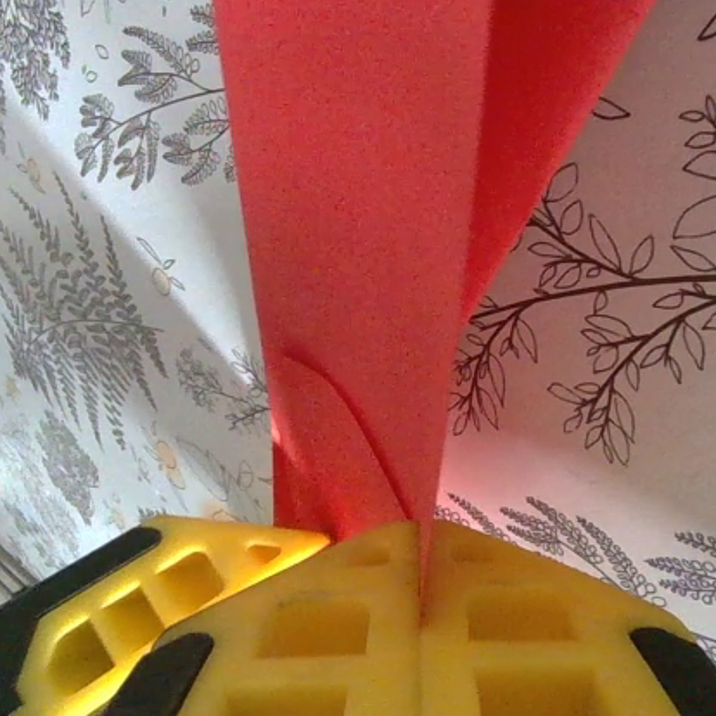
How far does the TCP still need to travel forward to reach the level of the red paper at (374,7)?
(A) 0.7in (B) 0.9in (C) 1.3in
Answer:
C
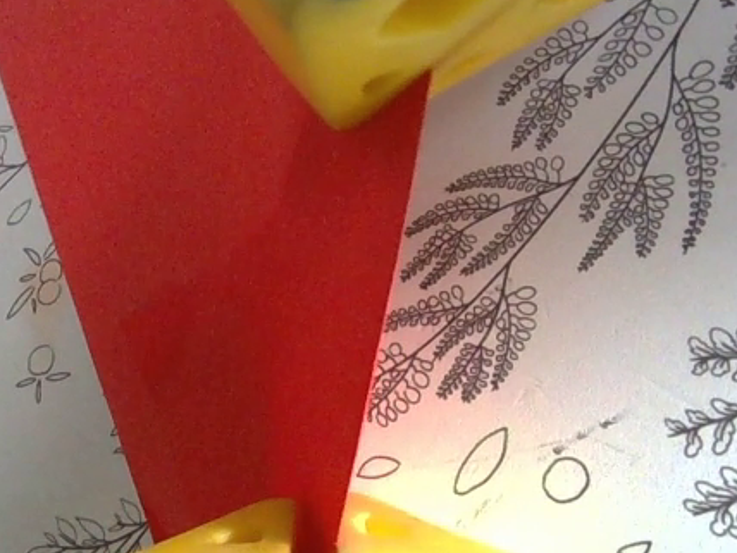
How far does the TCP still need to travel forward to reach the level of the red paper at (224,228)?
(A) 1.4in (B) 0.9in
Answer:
A
